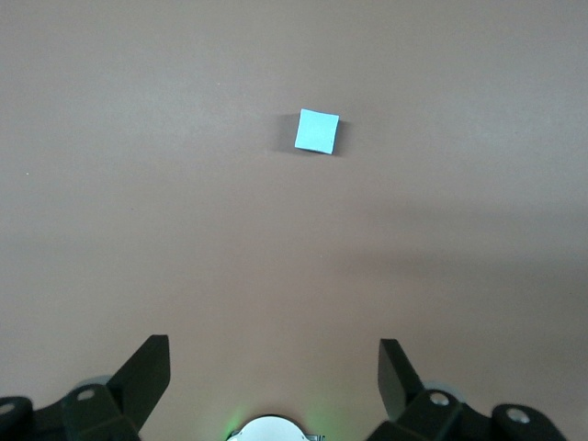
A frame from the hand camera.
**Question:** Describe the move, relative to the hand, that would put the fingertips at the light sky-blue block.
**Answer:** Right 41 mm; up 176 mm; forward 402 mm

